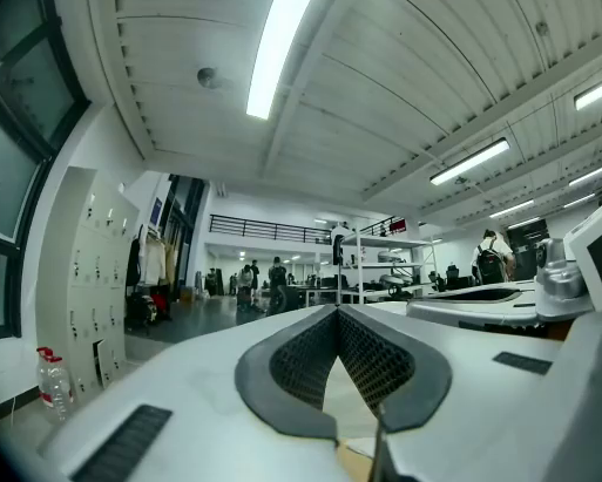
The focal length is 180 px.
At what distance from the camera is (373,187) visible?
2.82 metres

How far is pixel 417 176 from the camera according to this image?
7.861 feet

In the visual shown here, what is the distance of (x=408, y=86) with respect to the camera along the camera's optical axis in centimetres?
105.0

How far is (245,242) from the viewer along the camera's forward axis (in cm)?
513.0

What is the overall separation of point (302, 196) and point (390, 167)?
150.7 centimetres

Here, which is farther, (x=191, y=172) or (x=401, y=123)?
(x=191, y=172)

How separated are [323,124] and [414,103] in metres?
0.99

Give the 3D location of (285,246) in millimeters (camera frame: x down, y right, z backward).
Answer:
(172, -439, -5170)

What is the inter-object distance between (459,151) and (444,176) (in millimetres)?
461

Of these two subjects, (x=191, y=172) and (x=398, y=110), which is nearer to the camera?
(x=398, y=110)

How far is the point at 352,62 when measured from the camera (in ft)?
3.18

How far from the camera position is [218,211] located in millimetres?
5059

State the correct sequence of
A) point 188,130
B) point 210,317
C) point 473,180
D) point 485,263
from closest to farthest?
1. point 485,263
2. point 188,130
3. point 473,180
4. point 210,317

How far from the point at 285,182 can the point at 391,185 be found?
167.4 centimetres

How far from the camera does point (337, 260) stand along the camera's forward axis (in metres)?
2.83

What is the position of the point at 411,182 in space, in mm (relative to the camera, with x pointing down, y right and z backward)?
(-1000, 1894, -2590)

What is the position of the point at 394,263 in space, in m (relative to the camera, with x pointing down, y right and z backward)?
(0.374, 1.429, -2.505)

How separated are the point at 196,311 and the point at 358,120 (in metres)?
4.79

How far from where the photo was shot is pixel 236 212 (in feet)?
16.64

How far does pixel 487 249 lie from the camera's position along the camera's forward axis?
1379mm

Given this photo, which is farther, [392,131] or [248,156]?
[248,156]

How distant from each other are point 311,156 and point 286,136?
472 mm

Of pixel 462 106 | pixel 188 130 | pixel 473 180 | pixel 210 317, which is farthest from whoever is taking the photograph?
pixel 210 317
